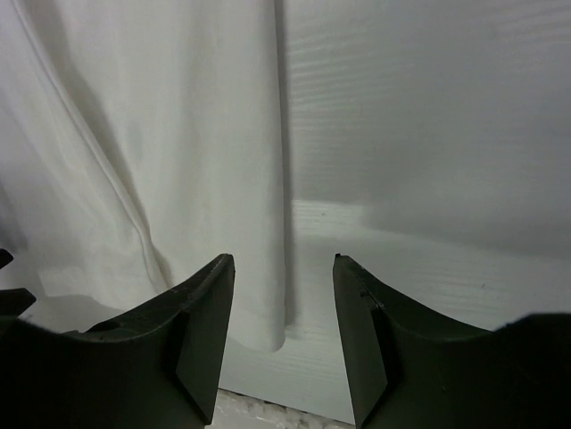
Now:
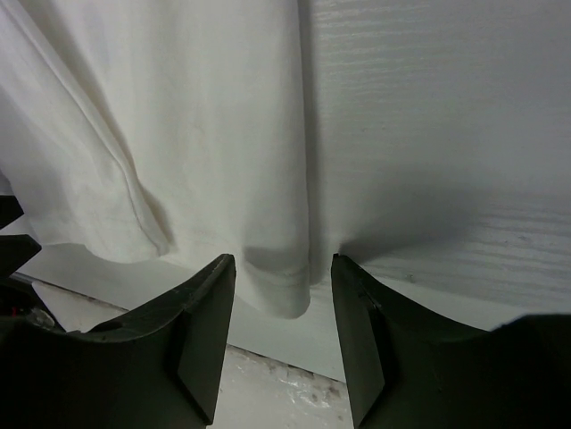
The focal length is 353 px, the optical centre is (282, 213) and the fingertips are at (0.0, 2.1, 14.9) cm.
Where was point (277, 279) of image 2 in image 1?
[259, 317]
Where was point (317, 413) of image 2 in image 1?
out of view
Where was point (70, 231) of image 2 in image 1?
[80, 285]
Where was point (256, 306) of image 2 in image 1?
[239, 340]
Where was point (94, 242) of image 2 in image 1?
[105, 295]
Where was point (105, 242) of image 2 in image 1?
[114, 293]
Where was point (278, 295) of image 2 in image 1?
[259, 329]
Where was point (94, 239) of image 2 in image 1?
[103, 290]
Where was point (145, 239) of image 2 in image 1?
[152, 290]
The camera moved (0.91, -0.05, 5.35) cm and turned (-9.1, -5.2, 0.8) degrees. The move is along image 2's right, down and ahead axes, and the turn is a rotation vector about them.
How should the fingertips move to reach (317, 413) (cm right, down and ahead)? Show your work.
In image 1: out of view, so can't triangulate
Estimated depth ≈ 23.3 cm
Right of the camera ≈ 2.3 cm
Down from the camera ≈ 13.4 cm
From the fingertips = (right, down, depth) − fingertips = (2.3, 13.4, 23.3) − (0.0, 2.1, 14.9) = (2.3, 11.3, 8.4) cm
Would the fingertips close on that exact spot? no
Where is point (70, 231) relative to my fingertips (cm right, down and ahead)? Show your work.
In image 1: (80, 285)
Lens distortion: small
With the camera's turn undone = (80, 285) rotated by (9.1, 5.2, -0.8) degrees = (124, 228)
Parallax in x = 124 − 70 = 54 px
Pixels from centre = 124 − 282 = -158 px
Depth = (focal length × move right − pixels from centre × move ahead) / parallax = (353 × 0.91 − (-158) × 5.35) / 54 = (321.23 − (-845.3)) / 54 = 1166.53 / 54 = 21.6 cm
Right of the camera ≈ -13.1 cm
Down from the camera ≈ 1.2 cm
From the fingertips = (right, down, depth) − fingertips = (-13.1, 1.2, 21.6) − (0.0, 2.1, 14.9) = (-13.1, -0.9, 6.7) cm
Would the fingertips close on that exact spot? no
